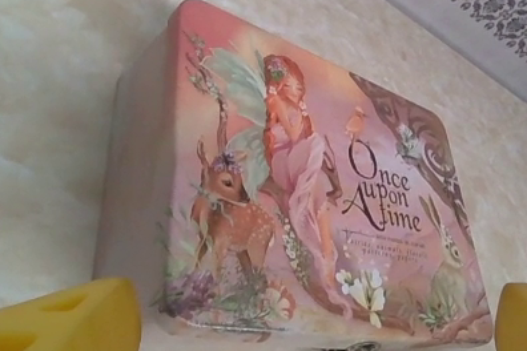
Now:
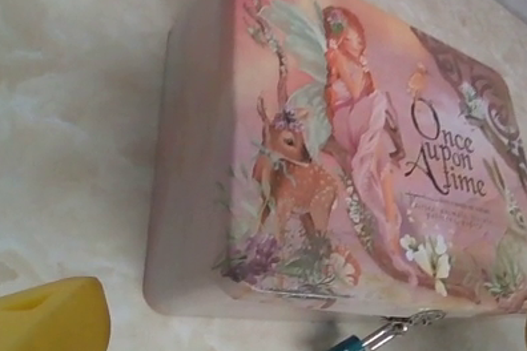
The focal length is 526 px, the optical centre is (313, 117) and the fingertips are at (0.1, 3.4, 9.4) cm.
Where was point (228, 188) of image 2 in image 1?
[166, 228]
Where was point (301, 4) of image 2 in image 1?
[242, 53]
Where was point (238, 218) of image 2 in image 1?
[175, 256]
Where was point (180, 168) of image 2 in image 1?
[124, 208]
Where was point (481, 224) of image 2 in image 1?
[416, 258]
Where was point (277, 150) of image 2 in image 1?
[215, 191]
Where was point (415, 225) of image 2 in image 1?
[351, 260]
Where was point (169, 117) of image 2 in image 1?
[115, 159]
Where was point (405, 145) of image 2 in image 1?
[342, 184]
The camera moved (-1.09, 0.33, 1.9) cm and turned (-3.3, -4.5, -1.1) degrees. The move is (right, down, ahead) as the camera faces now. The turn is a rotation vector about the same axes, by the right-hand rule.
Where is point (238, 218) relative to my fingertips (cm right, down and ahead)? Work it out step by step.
Match in image 1: (175, 256)
Lens distortion: small
With the camera's turn undone = (175, 256) rotated by (3.3, 4.5, 1.1) degrees = (218, 220)
Shift in x = 218 − 238 = -20 px
Pixels from centre = 218 − 313 = -95 px
Depth = (focal length × move right − pixels from centre × move ahead) / shift = (526 × (-1.09) − (-95) × 1.9) / (-20) = (-573.34 − (-180.5)) / (-20) = -392.84 / (-20) = 19.6 cm
Right of the camera = (x − centre x) × depth / focal length = (238 − 313) × 19.6 / 526 = -2.8 cm
Down from the camera = (y − centre y) × depth / focal length = (218 − 117) × 19.6 / 526 = 3.8 cm
Offset = (right, down, depth) − fingertips = (-2.8, 3.8, 19.6) − (0.1, 3.4, 9.4) = (-2.9, 0.4, 10.2) cm
If I closed now, would that point be between the fingertips? no
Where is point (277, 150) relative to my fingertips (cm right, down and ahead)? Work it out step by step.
Match in image 1: (215, 191)
Lens distortion: small
With the camera's turn undone = (215, 191) rotated by (3.3, 4.5, 1.1) degrees = (257, 158)
Shift in x = 257 − 277 = -20 px
Pixels from centre = 257 − 313 = -56 px
Depth = (focal length × move right − pixels from centre × move ahead) / shift = (526 × (-1.09) − (-56) × 1.9) / (-20) = (-573.34 − (-106.4)) / (-20) = -466.94 / (-20) = 23.3 cm
Right of the camera = (x − centre x) × depth / focal length = (277 − 313) × 23.3 / 526 = -1.6 cm
Down from the camera = (y − centre y) × depth / focal length = (150 − 117) × 23.3 / 526 = 1.5 cm
Offset = (right, down, depth) − fingertips = (-1.6, 1.5, 23.3) − (0.1, 3.4, 9.4) = (-1.7, -1.9, 13.9) cm
If I closed now, would that point be between the fingertips? no
